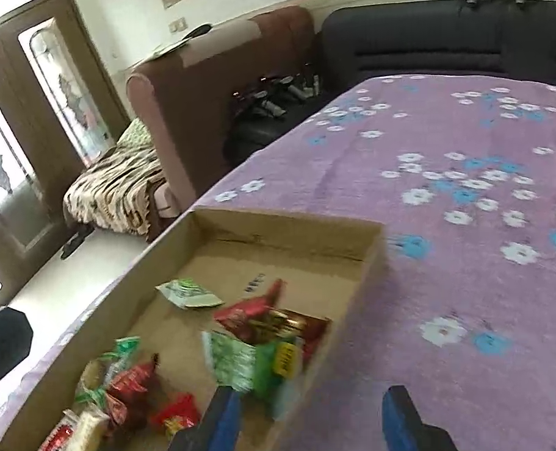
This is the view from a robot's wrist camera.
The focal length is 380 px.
> distance camera the point at x=334, y=56
[m] Just the number.
1.551
> How far off is the point at x=323, y=309 from whoever took this picture in m? Just the number.
0.257
> depth of the point at x=86, y=256
[m] Just the number.
2.349
> Which one is less deep in the scene, the point at x=347, y=149 or the point at x=330, y=397?
point at x=330, y=397
> Could you check if the point at x=91, y=95 is closer to the camera than 1.7 m? (yes/no)
No
> Depth of the point at x=411, y=291 from the viewer in m? Just the number.
0.248
> Estimate how far the point at x=323, y=309 lies from the point at x=91, y=95 in the physical scene. [m] Just the number.
3.337
> Give an estimate of the distance between the point at x=86, y=256 and the point at x=411, y=291. [m] Just the number.
2.537
